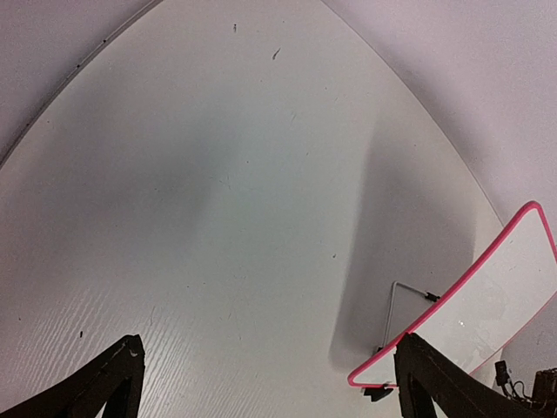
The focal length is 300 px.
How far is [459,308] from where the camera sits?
0.246 metres

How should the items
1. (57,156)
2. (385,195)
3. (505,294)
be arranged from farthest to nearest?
(385,195) > (505,294) > (57,156)

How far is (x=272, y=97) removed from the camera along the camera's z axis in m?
0.332

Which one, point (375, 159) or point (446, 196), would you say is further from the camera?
point (446, 196)

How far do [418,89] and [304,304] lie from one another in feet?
1.605

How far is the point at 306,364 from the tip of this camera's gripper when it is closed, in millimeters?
247

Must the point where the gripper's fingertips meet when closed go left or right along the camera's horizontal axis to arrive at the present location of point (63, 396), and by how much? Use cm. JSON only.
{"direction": "left", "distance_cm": 5.1}

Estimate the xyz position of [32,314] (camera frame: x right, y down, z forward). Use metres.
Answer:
(-0.199, 0.092, 0.182)

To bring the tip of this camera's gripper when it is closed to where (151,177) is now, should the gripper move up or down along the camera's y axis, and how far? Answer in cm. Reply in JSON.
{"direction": "up", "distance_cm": 7.8}

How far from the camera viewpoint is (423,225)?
1.453 feet

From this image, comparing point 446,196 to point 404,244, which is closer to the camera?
point 404,244

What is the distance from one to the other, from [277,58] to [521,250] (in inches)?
14.03

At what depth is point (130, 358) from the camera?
86mm

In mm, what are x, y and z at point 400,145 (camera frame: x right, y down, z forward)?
(212, -95, 444)

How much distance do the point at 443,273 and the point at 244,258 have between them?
384mm

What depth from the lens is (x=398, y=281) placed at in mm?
391

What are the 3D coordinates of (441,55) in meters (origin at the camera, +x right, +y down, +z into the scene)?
(0.315, -0.274, 0.435)

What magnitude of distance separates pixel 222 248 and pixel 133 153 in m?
0.121

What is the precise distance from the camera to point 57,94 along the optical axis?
0.217 metres

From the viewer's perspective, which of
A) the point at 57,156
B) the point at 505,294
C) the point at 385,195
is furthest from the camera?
the point at 385,195

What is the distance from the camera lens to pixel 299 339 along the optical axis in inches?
11.85

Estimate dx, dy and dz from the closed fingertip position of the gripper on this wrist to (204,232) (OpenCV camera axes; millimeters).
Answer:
(-61, -27, 177)

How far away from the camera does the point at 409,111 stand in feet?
1.571

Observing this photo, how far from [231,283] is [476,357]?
0.448m

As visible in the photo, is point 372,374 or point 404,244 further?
point 404,244

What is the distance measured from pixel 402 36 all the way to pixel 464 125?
248 millimetres

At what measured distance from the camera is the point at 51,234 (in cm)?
20.2
